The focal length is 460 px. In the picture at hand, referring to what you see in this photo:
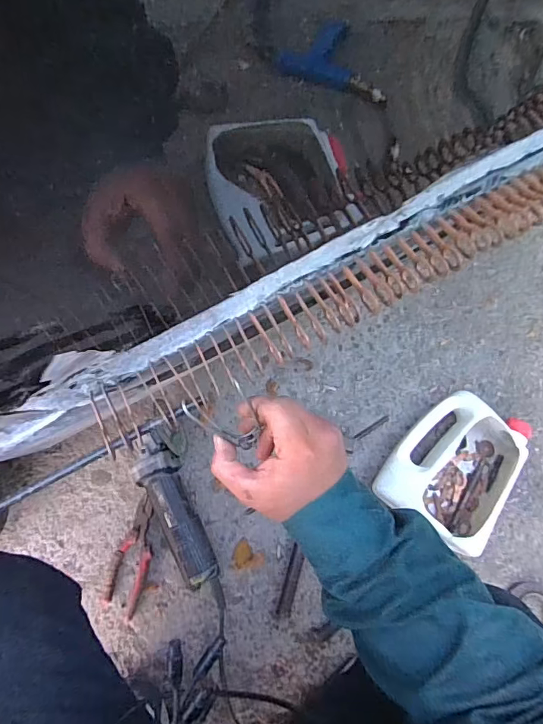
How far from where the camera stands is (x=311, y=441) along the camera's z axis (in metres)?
0.37

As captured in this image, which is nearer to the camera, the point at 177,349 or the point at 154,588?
the point at 177,349

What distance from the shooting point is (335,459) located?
38.5 cm

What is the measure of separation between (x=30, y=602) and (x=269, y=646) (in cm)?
38.9

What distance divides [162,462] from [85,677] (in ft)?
0.98

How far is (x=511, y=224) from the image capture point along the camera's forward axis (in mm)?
411

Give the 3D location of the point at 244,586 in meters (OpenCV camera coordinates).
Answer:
(-0.042, 0.357, 0.734)

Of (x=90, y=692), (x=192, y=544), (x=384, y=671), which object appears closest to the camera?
(x=384, y=671)

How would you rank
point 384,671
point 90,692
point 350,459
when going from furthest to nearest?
point 350,459 > point 90,692 > point 384,671

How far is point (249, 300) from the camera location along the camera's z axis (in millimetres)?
380

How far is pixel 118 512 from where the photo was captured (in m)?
0.77

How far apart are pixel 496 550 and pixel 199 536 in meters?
0.48

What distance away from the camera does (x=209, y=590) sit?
729 mm

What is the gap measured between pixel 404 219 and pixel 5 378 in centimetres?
33.2

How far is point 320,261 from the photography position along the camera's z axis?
39.1cm

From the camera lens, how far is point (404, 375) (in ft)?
2.74

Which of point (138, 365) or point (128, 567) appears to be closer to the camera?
point (138, 365)

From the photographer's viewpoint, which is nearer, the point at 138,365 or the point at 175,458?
the point at 138,365

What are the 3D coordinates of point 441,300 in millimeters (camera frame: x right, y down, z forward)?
(323, -117, 880)

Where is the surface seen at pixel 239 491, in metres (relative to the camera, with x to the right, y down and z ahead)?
(-0.026, 0.108, 0.383)

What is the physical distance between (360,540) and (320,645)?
0.45 metres

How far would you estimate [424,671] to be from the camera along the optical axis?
0.34 meters

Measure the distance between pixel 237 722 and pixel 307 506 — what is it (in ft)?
1.67
